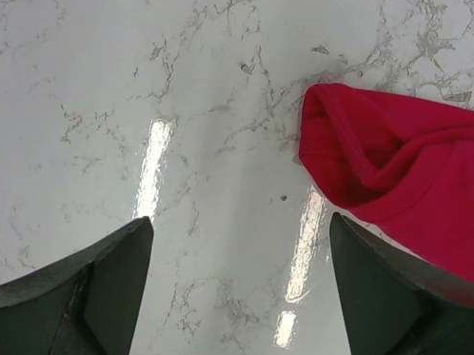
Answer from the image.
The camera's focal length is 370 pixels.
L/R of the red cloth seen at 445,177 w.r.t. gripper: right
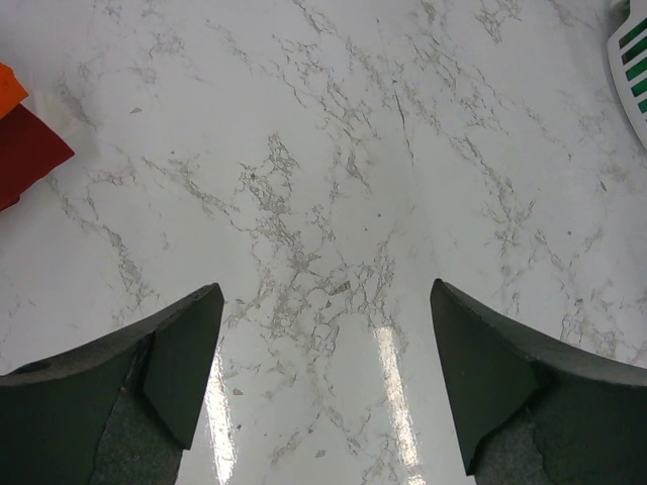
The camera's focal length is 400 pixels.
L/R of the red cloth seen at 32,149 w.r.t. gripper: left
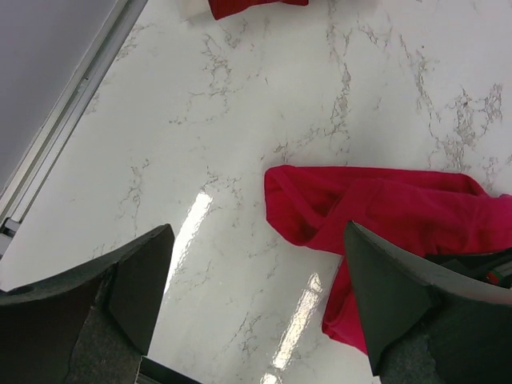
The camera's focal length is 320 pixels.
L/R of the red cloth seen at 424,211 w.r.t. gripper: right
